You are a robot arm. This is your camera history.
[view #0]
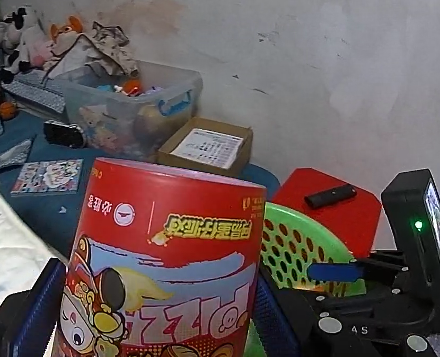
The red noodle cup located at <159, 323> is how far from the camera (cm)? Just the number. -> 7.8
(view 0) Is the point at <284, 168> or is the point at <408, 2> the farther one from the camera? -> point at <284, 168>
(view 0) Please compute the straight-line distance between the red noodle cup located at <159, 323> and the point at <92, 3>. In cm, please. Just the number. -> 138.9
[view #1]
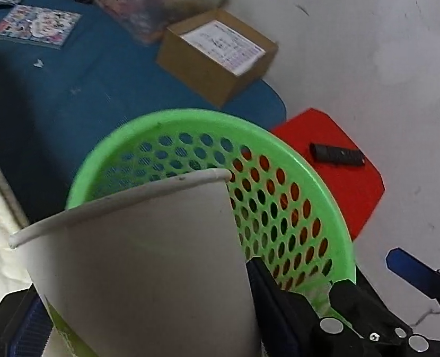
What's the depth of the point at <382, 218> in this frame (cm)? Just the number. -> 85.9
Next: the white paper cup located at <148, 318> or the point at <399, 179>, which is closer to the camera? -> white paper cup located at <148, 318>
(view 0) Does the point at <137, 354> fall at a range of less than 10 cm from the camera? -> yes
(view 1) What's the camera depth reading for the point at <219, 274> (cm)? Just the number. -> 8.8
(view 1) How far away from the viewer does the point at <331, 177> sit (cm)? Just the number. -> 64.6
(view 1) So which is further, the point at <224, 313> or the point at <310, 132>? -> point at <310, 132>
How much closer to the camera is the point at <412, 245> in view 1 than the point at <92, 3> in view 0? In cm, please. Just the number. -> 31.4
